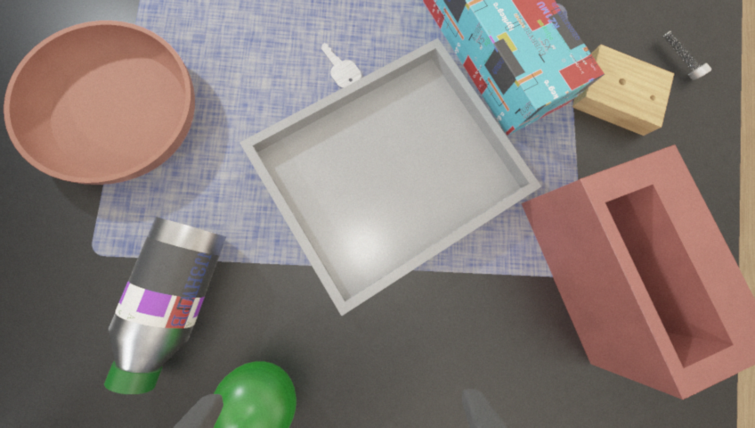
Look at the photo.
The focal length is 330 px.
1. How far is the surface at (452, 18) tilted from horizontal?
90 degrees
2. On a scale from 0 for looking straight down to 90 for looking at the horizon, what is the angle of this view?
11 degrees
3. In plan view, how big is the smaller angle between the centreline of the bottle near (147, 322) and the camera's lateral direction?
74 degrees
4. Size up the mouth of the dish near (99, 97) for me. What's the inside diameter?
13.1 centimeters
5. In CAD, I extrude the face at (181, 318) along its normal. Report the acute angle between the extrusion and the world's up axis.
62 degrees
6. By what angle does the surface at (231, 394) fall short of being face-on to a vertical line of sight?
38 degrees
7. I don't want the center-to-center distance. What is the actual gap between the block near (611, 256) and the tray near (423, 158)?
0.4 centimeters
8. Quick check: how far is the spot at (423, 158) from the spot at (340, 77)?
10.7 centimeters
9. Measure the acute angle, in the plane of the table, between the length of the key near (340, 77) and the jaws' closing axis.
55 degrees
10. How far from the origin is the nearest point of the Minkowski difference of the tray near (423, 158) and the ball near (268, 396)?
5.5 centimeters
